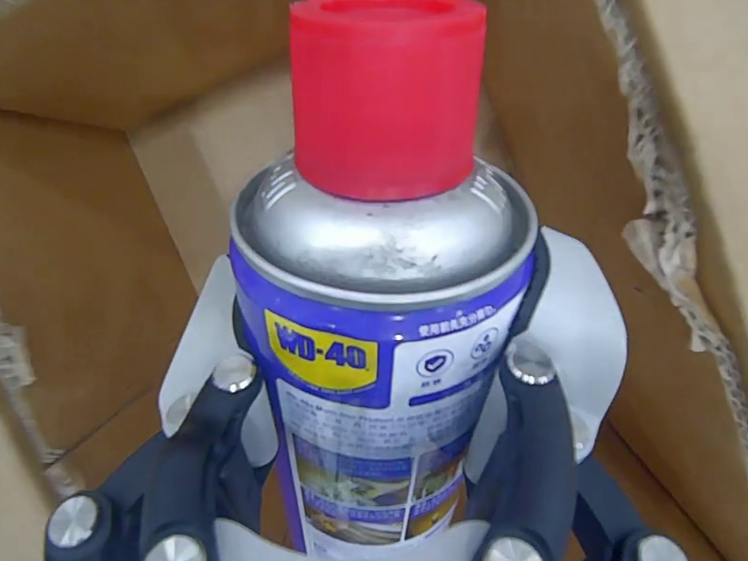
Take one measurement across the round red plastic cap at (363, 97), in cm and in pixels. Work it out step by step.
True size ≈ 3.2 cm
Endpoints: (293, 97), (478, 97)
Size in pixels = 478 − 293 = 185 px
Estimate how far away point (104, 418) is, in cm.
18.7
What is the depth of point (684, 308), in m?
0.134
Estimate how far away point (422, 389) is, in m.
0.086
